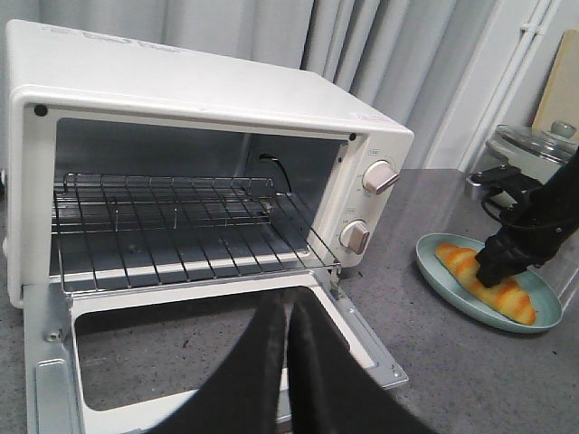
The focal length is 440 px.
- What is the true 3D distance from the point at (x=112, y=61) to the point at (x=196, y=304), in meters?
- 0.240 m.
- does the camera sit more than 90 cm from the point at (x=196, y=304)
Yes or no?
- No.
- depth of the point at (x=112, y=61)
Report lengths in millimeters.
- 390 mm.
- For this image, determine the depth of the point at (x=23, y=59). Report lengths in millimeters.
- 333 mm.
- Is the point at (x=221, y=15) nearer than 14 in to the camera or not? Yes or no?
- No.
